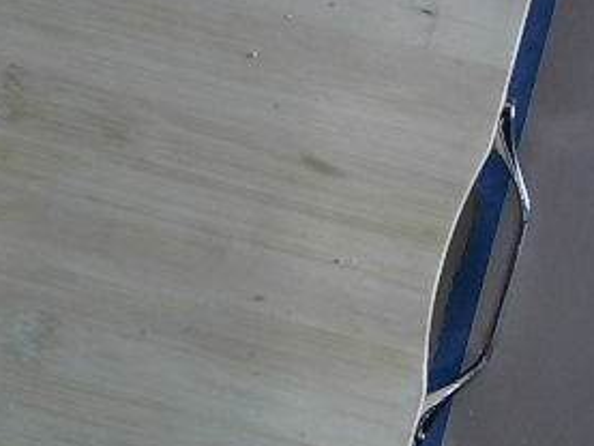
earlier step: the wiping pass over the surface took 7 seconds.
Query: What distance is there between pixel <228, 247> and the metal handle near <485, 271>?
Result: That's roughly 3.4 inches.
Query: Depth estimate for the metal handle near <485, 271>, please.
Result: 13.0 inches or so.
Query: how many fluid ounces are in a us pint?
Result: 16 fluid ounces
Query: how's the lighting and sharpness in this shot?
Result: it's a bit dim and slightly soft, but you can still make things out.
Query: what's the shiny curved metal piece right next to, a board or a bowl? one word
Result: board
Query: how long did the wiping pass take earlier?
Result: 7 seconds
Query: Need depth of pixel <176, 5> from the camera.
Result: Estimated at 12.5 inches.
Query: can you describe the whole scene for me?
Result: a pale board with wood grain fills most of the view, with a few small specks on it. on its right edge there's a shiny metal handle beside a curved cutout. a blue strip runs along that side, with a plain greyish surface beyond it.
